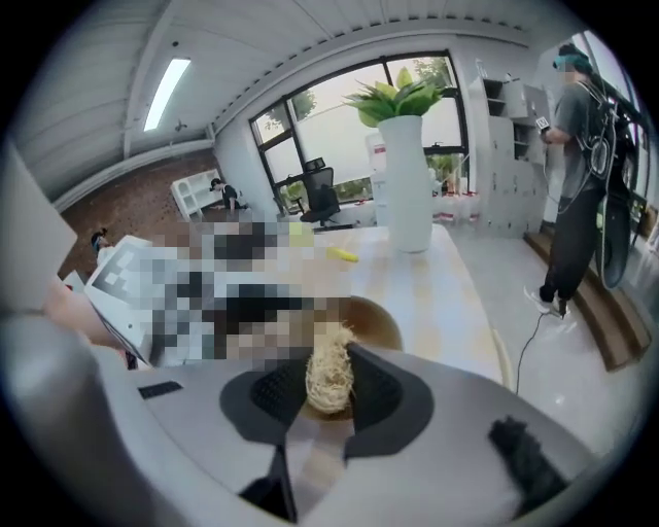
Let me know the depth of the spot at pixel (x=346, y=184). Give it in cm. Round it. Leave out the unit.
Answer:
255
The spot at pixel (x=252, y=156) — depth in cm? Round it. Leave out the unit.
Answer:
252
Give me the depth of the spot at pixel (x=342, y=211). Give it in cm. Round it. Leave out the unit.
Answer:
236
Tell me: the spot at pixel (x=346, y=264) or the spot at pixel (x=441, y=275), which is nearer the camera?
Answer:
spot at pixel (x=441, y=275)
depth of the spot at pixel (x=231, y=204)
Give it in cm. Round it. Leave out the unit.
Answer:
241
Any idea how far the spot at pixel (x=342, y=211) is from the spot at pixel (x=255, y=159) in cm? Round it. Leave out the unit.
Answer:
216
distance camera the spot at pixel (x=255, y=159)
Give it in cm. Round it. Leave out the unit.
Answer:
259
